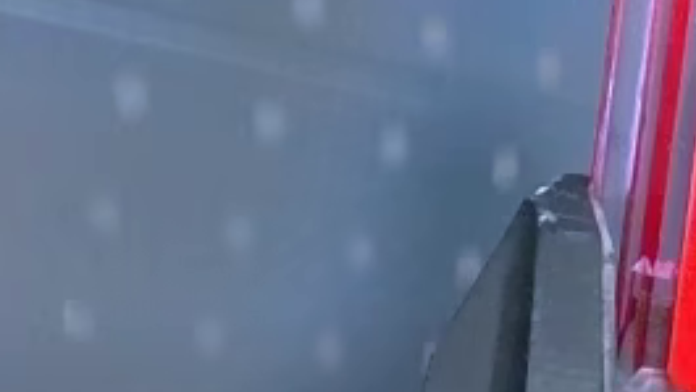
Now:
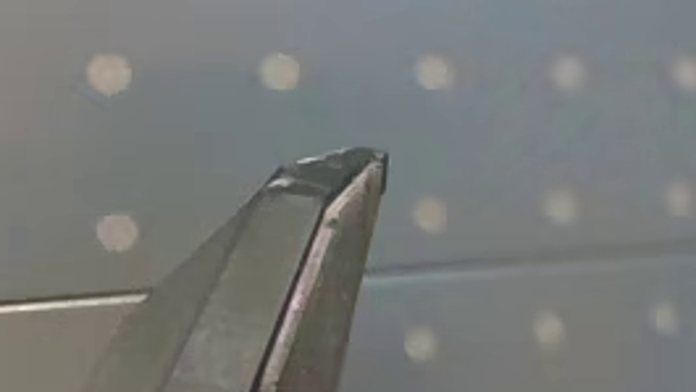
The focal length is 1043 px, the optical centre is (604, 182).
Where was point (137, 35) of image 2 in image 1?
out of view
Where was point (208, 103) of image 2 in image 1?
out of view
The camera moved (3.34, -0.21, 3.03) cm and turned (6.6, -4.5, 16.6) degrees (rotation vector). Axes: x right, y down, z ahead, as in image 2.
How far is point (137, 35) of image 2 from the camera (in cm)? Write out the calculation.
In image 1: out of view, so can't triangulate
Depth ≈ 15.7 cm
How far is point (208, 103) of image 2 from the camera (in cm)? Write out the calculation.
In image 1: out of view, so can't triangulate
Depth ≈ 16.3 cm
